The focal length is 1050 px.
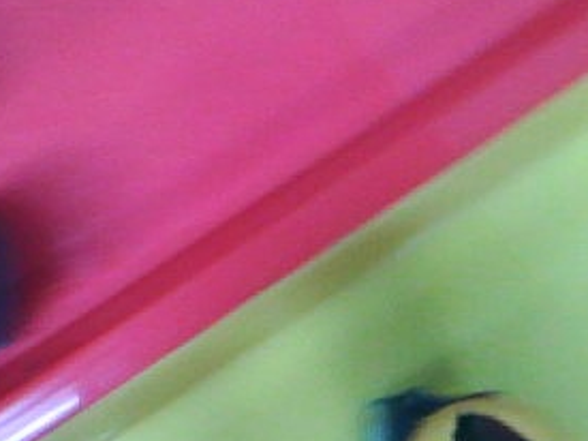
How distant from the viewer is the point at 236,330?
0.985 feet

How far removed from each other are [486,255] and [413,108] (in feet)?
0.158

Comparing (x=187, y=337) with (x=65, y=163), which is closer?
(x=187, y=337)

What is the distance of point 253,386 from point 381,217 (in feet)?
0.201

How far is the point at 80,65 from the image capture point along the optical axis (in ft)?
1.045

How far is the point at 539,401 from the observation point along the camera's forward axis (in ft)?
1.036

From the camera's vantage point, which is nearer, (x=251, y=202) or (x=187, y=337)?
(x=187, y=337)

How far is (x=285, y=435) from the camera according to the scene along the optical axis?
0.307m

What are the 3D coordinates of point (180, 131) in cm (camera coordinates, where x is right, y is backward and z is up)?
(-3.4, -31.8, 2.7)

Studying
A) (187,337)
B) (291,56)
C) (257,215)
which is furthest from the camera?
(291,56)

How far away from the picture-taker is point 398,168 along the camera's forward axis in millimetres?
290

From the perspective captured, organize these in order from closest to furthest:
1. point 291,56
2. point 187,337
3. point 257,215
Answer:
1. point 187,337
2. point 257,215
3. point 291,56

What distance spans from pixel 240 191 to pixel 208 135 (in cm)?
2.0

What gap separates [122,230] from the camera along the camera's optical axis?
310mm

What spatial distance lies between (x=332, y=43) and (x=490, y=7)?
49 mm

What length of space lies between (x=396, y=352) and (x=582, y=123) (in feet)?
0.283

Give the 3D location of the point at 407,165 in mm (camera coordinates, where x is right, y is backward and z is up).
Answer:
(30, -290, 15)

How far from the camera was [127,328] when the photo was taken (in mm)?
277

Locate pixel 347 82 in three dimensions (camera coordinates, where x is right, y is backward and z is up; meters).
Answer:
(0.016, -0.324, 0.042)

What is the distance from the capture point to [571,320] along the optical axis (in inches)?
12.62

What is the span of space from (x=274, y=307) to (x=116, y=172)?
0.206 ft

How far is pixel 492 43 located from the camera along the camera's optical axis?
330 millimetres
